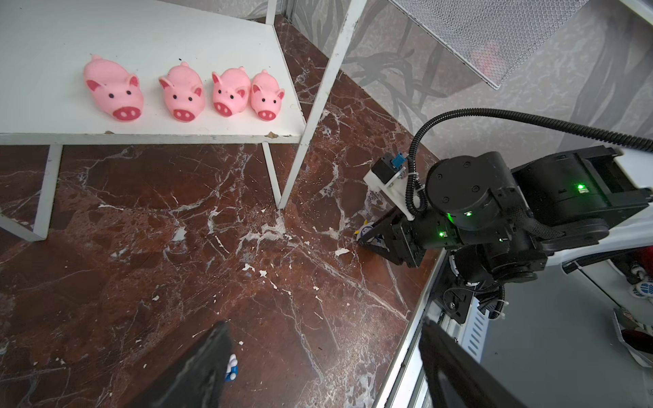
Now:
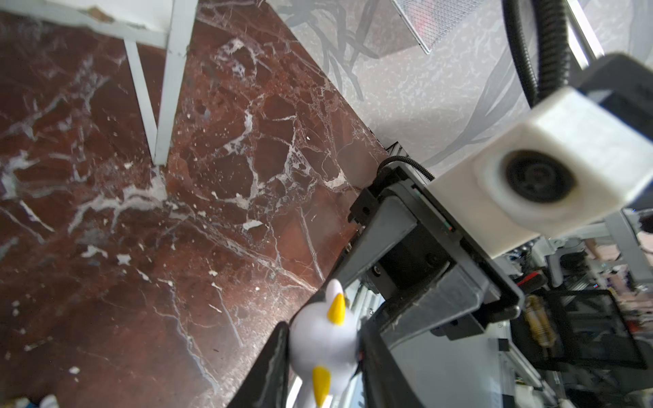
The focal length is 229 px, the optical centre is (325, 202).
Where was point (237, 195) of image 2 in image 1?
[329, 228]
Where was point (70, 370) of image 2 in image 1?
[239, 342]
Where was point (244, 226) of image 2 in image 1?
[336, 253]
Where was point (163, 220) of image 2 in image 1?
[283, 247]
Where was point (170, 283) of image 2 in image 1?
[289, 292]
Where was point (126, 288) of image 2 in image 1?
[264, 293]
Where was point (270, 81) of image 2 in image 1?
[350, 135]
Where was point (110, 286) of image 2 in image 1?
[256, 291]
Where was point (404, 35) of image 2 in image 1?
[471, 74]
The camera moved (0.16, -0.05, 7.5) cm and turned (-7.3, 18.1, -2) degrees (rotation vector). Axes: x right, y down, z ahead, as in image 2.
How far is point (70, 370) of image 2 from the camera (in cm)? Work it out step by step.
In image 1: (239, 342)
Lens distortion: small, but non-square pixels can throw off triangulation
Depth ≈ 17.9 cm
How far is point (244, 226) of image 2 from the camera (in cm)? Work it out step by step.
In image 1: (336, 253)
Lens distortion: small
With the camera's turn undone = (336, 253) rotated by (7.3, -18.1, 2) degrees = (261, 223)
Parallax in x = 261 − 244 = 17 px
Pixels from centre = 261 − 325 = -64 px
Depth = (focal length × move right − pixels from centre × move ahead) ÷ parallax = (229 × 0.16 − (-64) × 7.5) ÷ 17 = (36.64 − (-480)) ÷ 17 = 516.64 ÷ 17 = 30.4 cm
